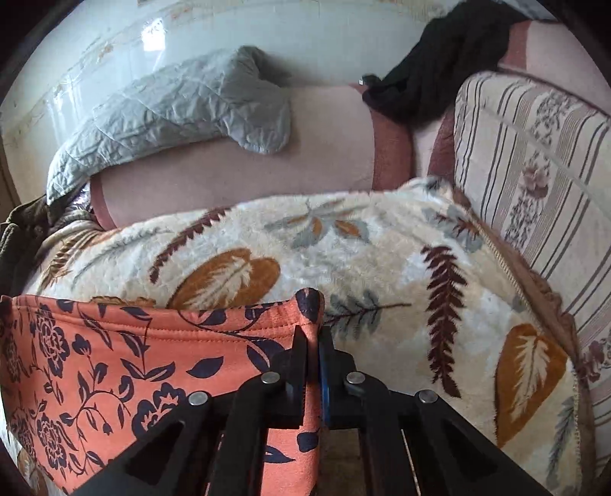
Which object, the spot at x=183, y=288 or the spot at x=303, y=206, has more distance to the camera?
spot at x=303, y=206

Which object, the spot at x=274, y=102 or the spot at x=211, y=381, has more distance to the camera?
spot at x=274, y=102

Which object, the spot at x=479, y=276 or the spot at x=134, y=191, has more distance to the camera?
spot at x=134, y=191

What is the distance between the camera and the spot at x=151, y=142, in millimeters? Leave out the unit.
304

